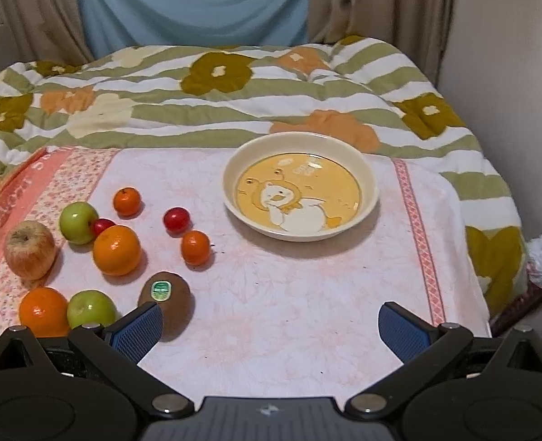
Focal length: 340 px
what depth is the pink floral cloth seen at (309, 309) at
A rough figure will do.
33 cm
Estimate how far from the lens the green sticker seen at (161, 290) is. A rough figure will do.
30 cm
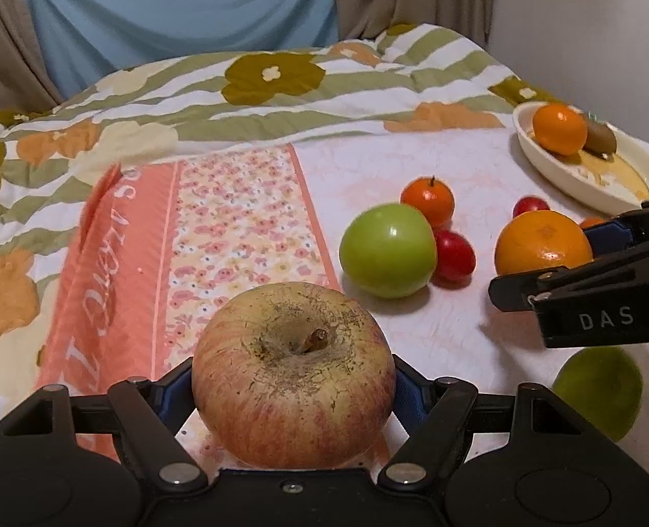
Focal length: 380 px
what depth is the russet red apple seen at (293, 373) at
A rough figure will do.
10 cm
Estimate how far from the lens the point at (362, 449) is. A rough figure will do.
11 cm
